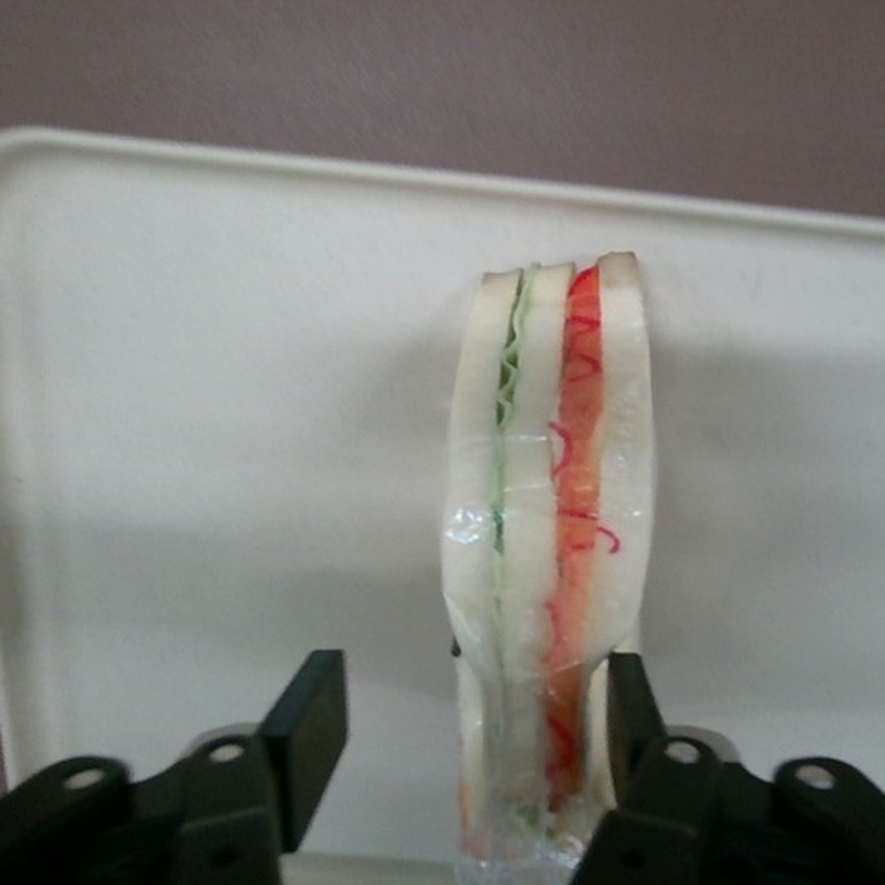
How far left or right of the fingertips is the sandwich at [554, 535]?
Close to 1.7 cm to the right.

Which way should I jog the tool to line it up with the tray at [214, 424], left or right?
Left, no doubt.

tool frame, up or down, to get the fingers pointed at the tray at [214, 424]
It's up.

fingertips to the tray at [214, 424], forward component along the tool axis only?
That'd be 6.8 cm.

